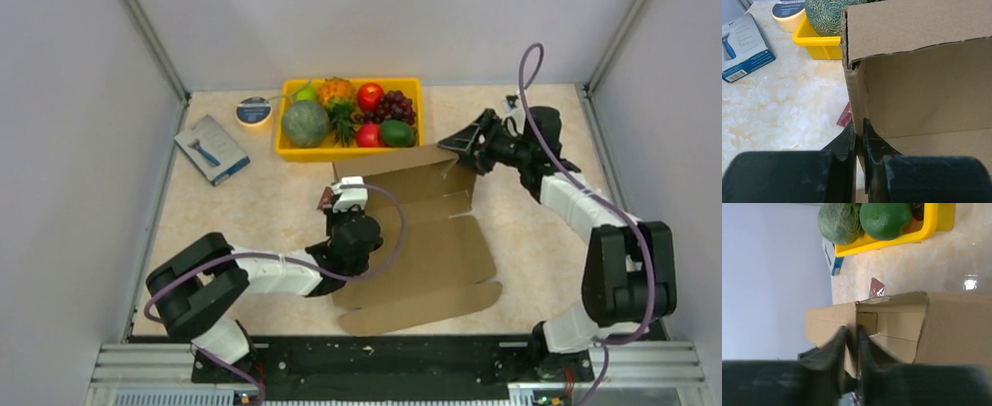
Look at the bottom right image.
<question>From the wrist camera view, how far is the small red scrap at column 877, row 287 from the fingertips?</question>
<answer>11.8 inches</answer>
